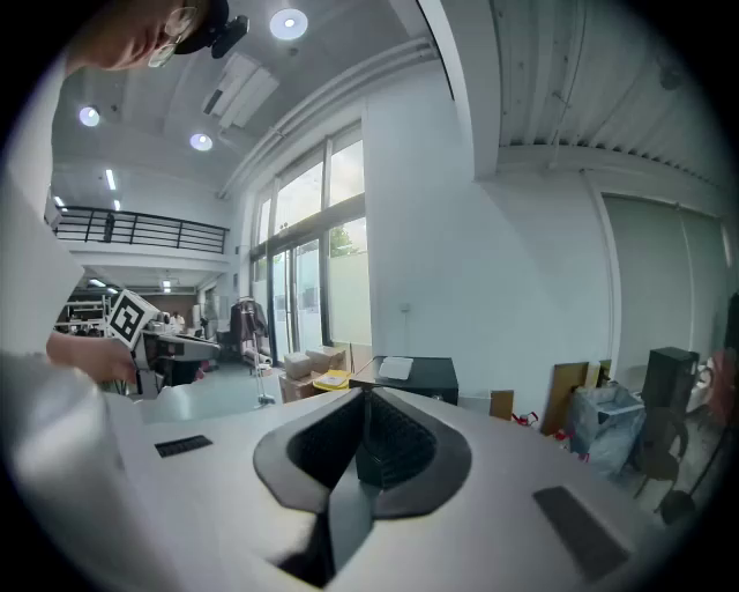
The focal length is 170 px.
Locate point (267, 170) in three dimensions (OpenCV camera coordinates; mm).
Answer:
(-2569, -3275, 3508)

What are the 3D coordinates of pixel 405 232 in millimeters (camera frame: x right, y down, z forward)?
(382, -662, 1675)

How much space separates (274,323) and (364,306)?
225.7cm

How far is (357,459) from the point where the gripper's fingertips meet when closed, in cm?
130.8

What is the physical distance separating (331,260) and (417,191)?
1563 millimetres

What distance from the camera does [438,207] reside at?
1506 mm

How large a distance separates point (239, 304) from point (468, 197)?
13.827ft

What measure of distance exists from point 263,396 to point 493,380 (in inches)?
97.93

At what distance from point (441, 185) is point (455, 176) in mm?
171

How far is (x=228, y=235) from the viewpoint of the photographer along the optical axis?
4.447m

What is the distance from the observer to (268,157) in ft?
10.659

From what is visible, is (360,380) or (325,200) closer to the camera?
(360,380)

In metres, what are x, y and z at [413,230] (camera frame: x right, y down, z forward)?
(0.456, -0.673, 1.632)

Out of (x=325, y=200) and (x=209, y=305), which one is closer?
(x=325, y=200)

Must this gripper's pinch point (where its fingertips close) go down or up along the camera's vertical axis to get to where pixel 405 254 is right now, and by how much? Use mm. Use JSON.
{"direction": "up", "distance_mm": 485}

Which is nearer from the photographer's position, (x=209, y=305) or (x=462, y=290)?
(x=462, y=290)

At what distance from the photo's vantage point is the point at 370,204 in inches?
74.26

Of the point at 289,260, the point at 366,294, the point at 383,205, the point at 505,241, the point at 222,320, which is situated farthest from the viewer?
the point at 222,320

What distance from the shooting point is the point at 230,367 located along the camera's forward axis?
3178 millimetres

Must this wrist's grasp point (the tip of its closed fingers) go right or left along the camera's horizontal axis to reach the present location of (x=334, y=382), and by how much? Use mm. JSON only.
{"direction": "left", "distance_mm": 311}

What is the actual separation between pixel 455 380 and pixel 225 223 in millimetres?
6734

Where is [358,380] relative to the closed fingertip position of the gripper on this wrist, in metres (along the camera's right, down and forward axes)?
(-0.046, 0.415, 0.832)

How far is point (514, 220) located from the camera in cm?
116.8

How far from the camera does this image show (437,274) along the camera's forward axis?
152.3 centimetres

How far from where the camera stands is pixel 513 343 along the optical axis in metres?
1.176

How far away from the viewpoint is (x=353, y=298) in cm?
237.8

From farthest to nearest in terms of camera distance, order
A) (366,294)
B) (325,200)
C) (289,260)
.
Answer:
(289,260), (325,200), (366,294)
